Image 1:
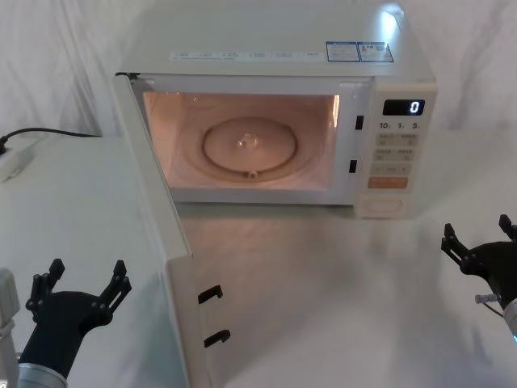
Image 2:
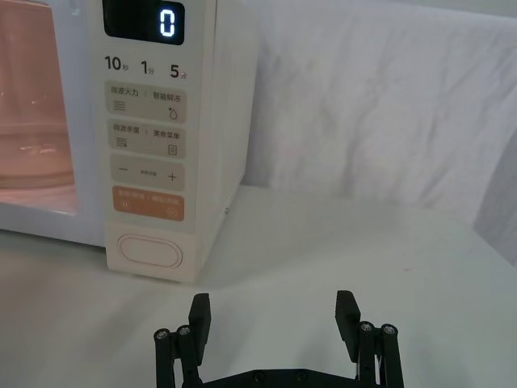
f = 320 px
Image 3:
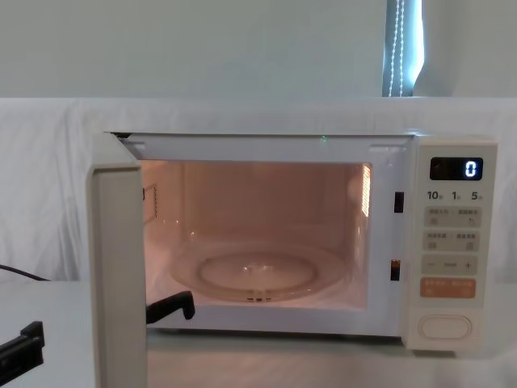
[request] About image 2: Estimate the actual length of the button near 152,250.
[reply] 5.7 cm
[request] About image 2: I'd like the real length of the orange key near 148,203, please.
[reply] 5.8 cm
